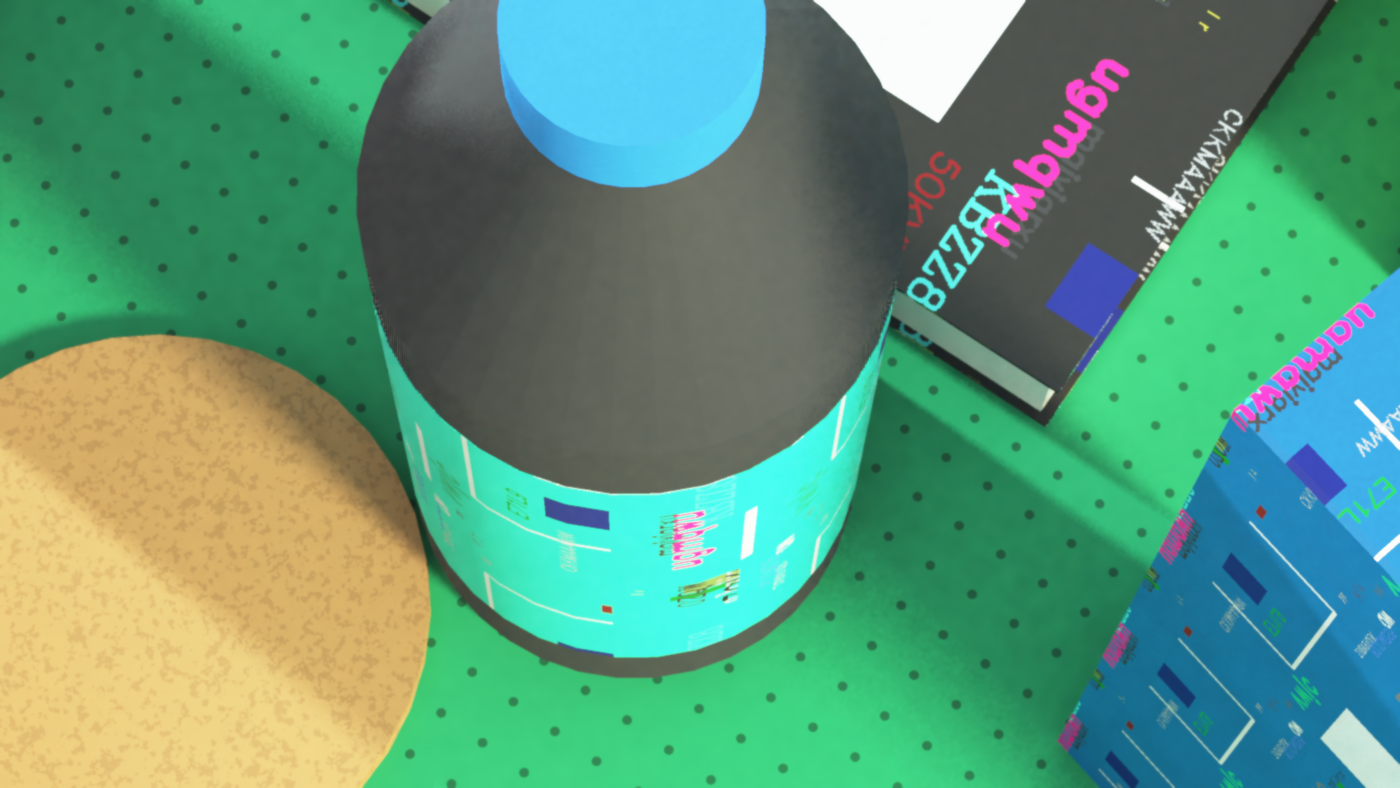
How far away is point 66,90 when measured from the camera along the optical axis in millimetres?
597

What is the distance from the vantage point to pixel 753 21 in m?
0.409

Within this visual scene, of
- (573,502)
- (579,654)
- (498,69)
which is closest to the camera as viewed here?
(498,69)

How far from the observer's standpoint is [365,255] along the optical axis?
0.457 m

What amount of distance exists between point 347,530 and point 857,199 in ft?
0.494

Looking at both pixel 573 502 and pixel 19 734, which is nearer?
pixel 573 502

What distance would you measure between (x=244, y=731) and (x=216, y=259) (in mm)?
79

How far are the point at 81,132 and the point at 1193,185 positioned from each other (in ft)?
0.589

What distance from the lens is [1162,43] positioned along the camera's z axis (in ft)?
1.909

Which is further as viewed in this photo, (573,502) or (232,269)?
(232,269)

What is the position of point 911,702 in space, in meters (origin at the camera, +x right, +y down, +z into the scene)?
(0.033, 0.048, 0.569)

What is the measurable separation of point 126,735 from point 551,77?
0.192 metres

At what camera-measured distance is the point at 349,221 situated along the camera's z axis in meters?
0.591

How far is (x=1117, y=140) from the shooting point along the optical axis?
577mm

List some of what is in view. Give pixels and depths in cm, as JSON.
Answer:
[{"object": "bottle", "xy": [633, 311], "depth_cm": 43.5}]

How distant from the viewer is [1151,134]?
577 mm

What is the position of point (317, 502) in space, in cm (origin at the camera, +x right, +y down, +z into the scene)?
(-6.0, 1.7, 57.3)

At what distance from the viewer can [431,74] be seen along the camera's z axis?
17.75 inches
